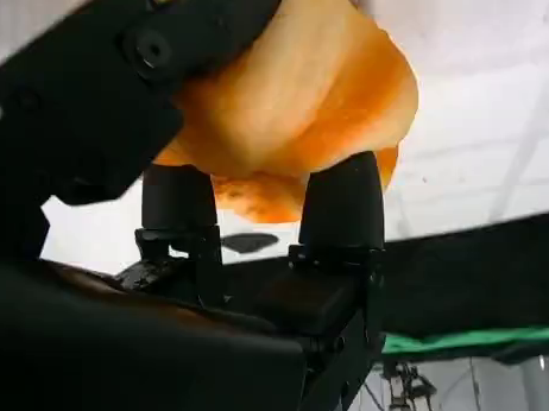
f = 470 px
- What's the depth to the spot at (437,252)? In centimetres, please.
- 78.1 centimetres.
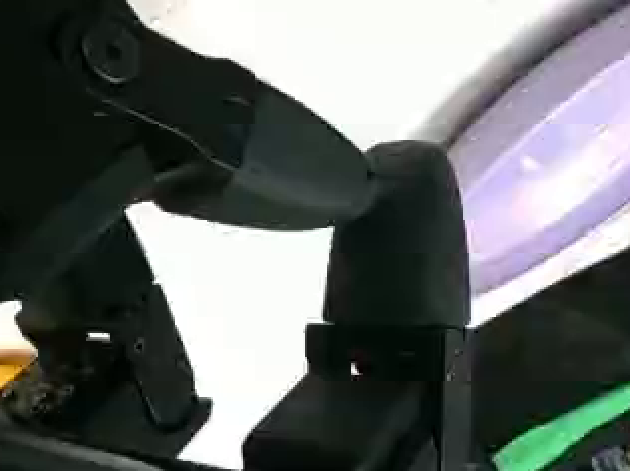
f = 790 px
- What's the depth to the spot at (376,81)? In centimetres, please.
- 24.0 centimetres.
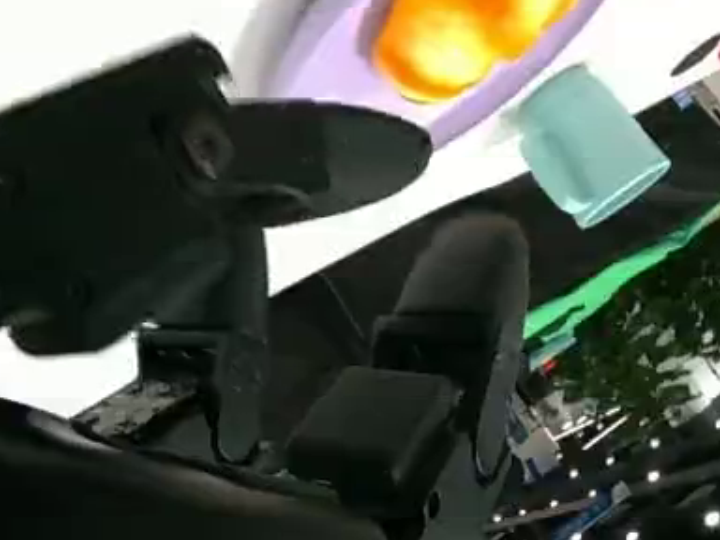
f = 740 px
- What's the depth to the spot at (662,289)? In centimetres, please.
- 425.4 centimetres.
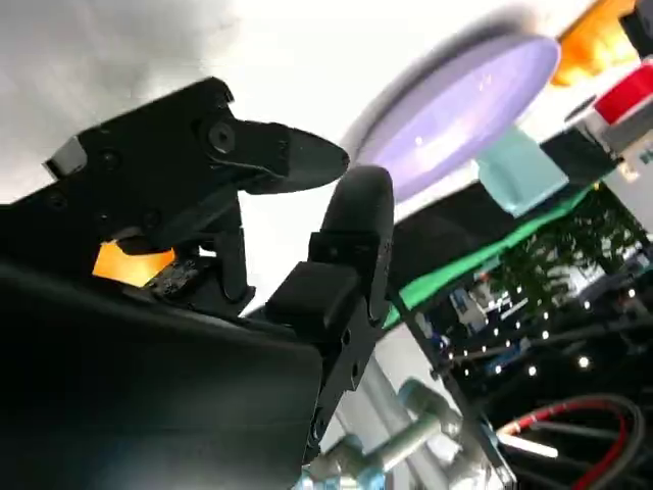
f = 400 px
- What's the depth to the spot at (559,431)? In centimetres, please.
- 459.0 centimetres.
